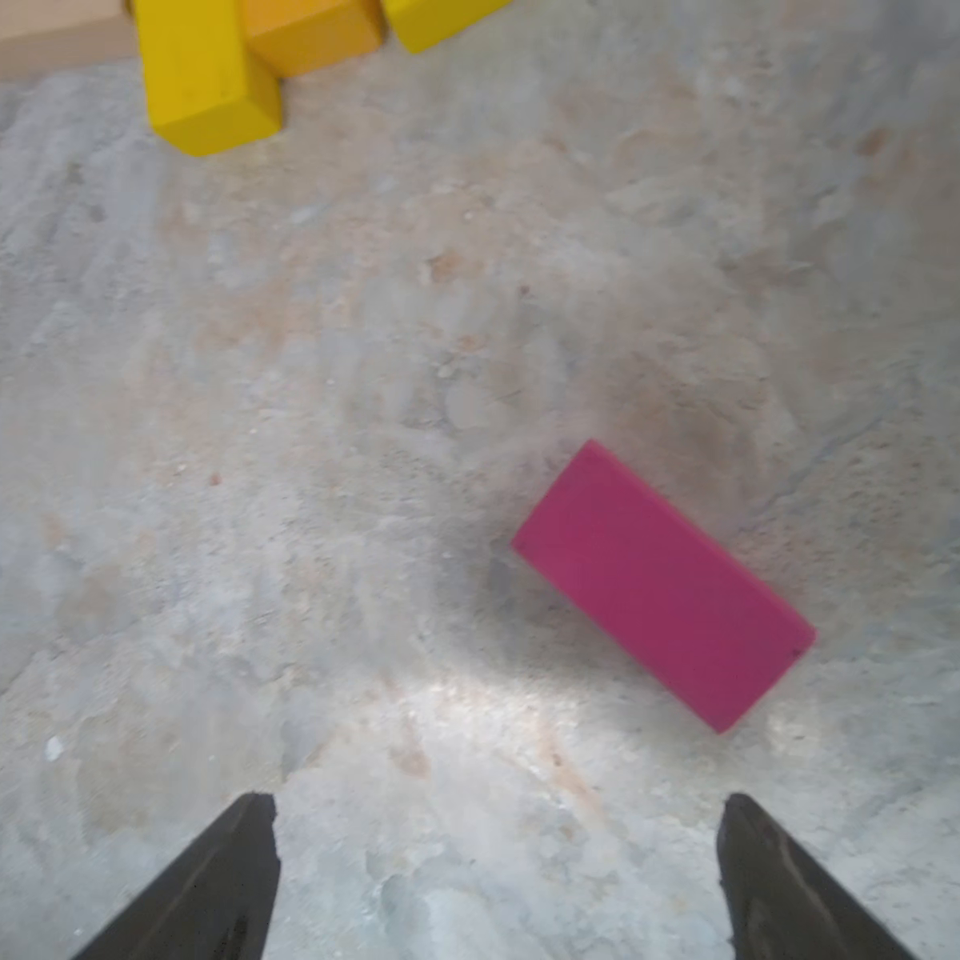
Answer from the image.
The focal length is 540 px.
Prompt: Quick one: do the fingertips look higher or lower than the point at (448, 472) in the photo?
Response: Lower

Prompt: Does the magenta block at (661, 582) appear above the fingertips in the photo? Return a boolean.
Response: True

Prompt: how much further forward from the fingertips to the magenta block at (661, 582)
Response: Approx. 0.035 m

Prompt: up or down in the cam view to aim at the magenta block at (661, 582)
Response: Up

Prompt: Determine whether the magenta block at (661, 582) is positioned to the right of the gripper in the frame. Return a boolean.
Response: True

